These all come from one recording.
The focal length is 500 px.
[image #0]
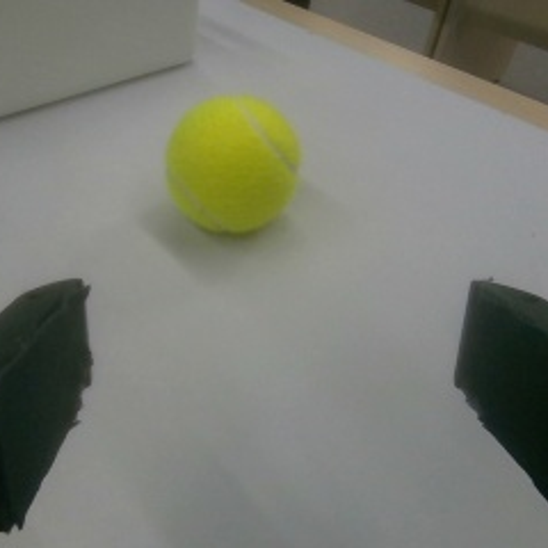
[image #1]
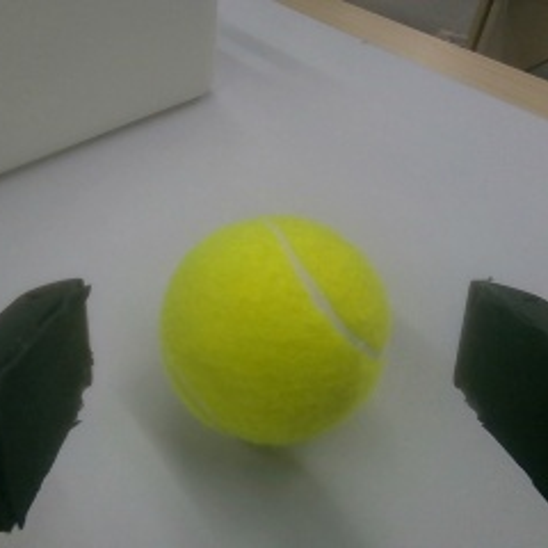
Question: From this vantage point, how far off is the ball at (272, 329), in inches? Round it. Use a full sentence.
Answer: In this image, the depth of the ball at (272, 329) is roughly 5 inches.

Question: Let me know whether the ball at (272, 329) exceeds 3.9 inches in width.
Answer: No

